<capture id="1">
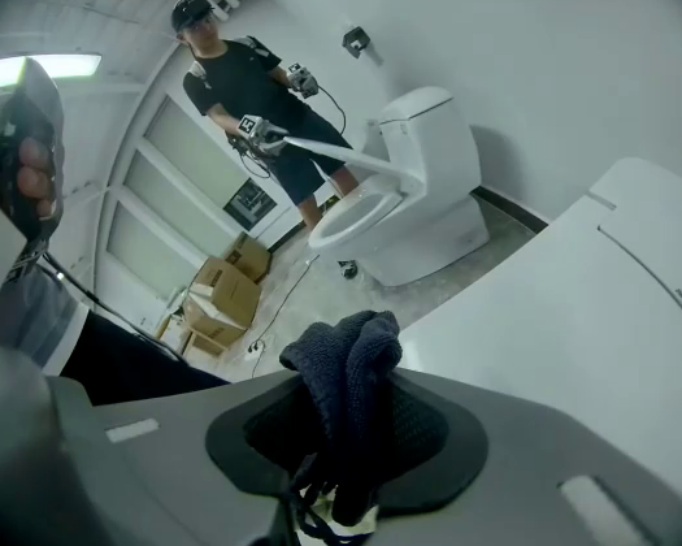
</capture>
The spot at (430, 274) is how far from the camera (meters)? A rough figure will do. The spot at (430, 274) sits about 0.88m away.
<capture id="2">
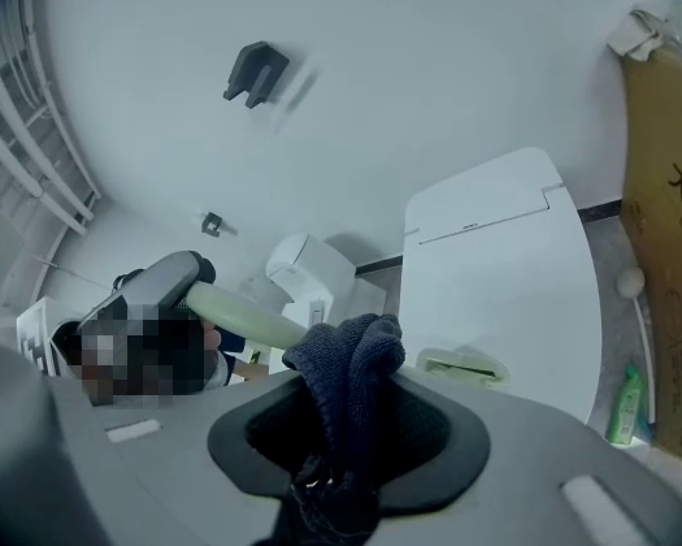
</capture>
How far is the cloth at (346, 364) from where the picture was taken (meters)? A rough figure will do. The camera is 0.09m from the cloth at (346, 364).
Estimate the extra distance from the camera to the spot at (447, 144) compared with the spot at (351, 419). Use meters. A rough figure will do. Looks like 0.40m.
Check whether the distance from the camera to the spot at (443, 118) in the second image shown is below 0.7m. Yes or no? yes
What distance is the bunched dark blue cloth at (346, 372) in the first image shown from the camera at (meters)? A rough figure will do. Close to 0.08m.
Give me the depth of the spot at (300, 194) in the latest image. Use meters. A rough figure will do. 0.87m from the camera.
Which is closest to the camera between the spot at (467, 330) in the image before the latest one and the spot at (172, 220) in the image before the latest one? The spot at (467, 330) in the image before the latest one is the nearer one.
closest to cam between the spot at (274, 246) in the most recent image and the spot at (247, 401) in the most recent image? The spot at (247, 401) in the most recent image is nearer.
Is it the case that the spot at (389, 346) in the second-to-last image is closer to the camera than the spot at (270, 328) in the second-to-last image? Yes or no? yes
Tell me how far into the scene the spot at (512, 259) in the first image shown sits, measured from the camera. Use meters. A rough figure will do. 0.19m from the camera.
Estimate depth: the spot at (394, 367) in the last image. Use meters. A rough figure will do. I'd estimate 0.09m.
